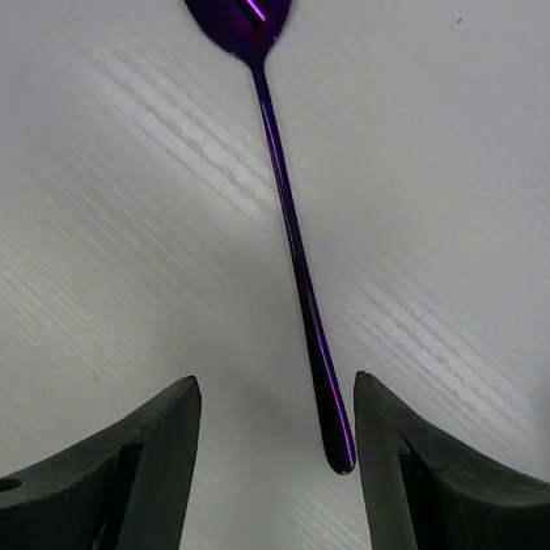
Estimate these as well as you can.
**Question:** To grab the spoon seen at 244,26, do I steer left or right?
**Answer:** Left

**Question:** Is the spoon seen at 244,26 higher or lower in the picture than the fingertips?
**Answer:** Higher

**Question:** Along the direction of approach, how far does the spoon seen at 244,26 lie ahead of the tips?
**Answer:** 10.9 centimetres

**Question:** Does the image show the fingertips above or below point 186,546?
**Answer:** Above

